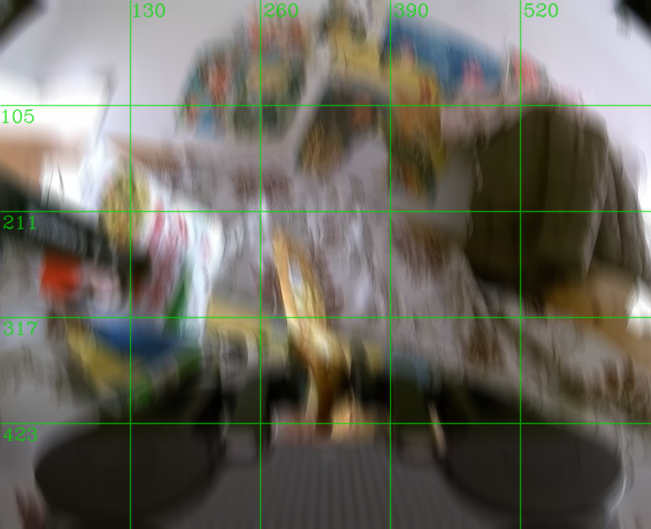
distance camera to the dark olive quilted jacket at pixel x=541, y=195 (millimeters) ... 577
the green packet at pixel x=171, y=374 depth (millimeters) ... 195
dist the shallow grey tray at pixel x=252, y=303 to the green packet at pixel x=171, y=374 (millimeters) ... 208
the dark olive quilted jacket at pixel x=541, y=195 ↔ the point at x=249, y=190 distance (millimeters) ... 691
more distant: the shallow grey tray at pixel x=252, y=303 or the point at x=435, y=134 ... point at x=435, y=134
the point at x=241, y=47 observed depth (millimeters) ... 885
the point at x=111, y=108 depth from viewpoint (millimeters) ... 959
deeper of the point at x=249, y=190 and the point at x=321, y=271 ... point at x=249, y=190
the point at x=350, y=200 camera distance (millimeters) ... 702
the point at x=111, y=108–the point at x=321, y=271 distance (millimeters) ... 1351
